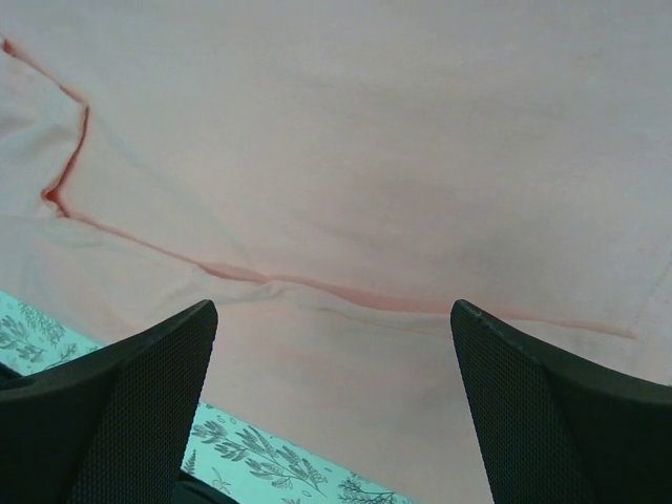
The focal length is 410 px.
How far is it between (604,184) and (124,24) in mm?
311

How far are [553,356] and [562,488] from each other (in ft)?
0.09

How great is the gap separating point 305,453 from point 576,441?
23.2 centimetres

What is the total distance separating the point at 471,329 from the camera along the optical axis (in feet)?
0.42

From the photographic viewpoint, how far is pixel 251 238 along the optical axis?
0.27 metres

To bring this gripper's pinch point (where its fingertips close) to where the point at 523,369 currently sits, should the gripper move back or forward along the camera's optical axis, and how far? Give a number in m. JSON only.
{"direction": "back", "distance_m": 0.058}

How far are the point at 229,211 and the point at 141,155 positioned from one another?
83 millimetres

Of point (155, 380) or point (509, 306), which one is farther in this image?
point (509, 306)

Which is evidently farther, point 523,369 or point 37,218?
point 37,218

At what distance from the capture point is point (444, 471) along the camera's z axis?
0.777ft

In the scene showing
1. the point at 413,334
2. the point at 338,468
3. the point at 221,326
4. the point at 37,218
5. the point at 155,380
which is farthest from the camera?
the point at 37,218

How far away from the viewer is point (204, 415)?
0.987 ft

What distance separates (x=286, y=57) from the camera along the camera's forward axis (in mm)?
239

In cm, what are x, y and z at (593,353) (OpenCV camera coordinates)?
(12.6, 4.7, 19.9)

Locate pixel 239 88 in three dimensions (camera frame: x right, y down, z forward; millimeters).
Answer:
(-59, -103, 253)

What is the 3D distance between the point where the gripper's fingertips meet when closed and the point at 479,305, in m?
0.10

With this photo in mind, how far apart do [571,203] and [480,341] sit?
11.4 centimetres

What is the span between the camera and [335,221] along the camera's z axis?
0.791 ft

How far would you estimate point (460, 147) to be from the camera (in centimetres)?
21.0

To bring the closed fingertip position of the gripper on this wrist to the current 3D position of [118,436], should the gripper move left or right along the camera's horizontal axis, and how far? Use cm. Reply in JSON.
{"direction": "left", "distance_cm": 4.3}

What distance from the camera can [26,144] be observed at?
335 millimetres

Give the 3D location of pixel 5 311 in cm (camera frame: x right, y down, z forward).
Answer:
(-30.5, 5.1, 37.7)

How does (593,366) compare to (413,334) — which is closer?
(593,366)

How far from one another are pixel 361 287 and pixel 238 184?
102 mm

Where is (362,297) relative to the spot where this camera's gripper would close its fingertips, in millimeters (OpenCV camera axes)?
(17, 5, 92)

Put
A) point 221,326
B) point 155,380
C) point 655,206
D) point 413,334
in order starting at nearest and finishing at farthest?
1. point 155,380
2. point 655,206
3. point 413,334
4. point 221,326

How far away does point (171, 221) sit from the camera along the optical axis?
0.944 feet
